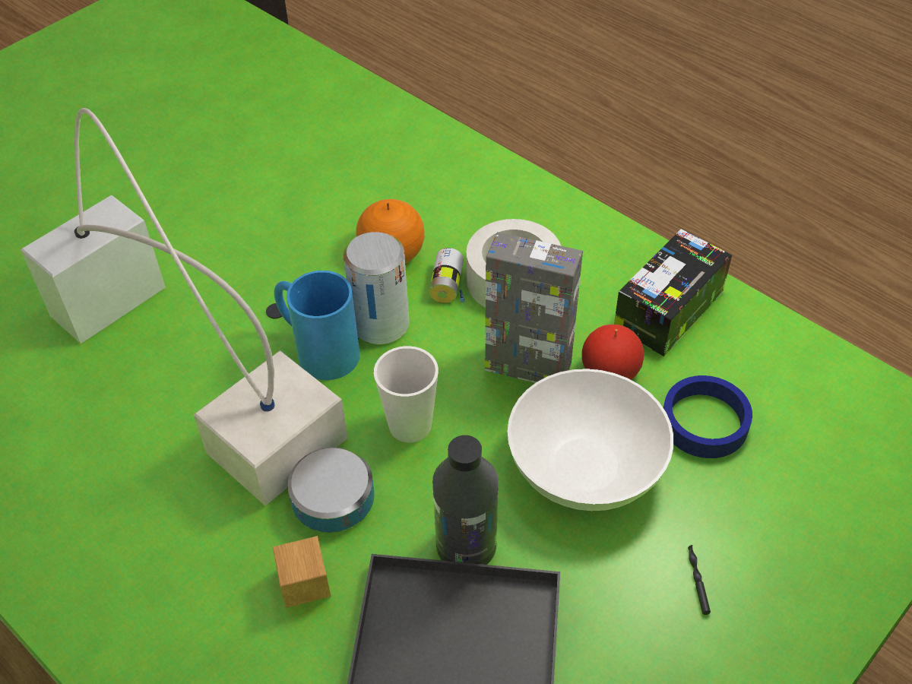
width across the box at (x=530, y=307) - 10 centimeters
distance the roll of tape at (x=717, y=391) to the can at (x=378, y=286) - 39 centimeters
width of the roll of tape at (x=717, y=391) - 9 centimeters
